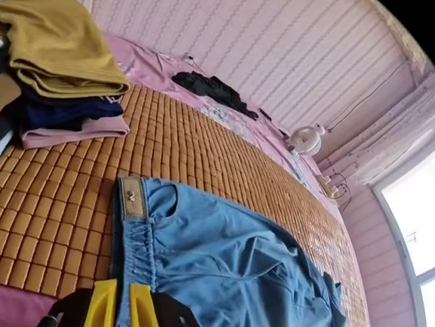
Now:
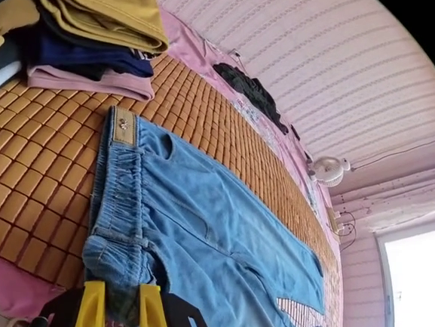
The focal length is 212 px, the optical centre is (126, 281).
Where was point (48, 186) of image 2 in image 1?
[66, 230]
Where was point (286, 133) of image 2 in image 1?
[257, 118]
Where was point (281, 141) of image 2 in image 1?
[253, 128]
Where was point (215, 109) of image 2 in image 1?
[185, 121]
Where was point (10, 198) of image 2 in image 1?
[39, 246]
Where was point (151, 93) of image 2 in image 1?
[126, 127]
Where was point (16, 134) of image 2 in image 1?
[28, 192]
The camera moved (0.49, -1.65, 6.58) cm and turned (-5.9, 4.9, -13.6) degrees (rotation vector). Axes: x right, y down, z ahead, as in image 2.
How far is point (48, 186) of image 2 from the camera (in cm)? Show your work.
Match in image 1: (66, 230)
Lens distortion: too large to triangulate
Estimated depth ≈ 28.0 cm
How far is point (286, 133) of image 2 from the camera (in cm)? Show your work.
Match in image 1: (257, 118)
Lens distortion: too large to triangulate
Estimated depth ≈ 106.7 cm
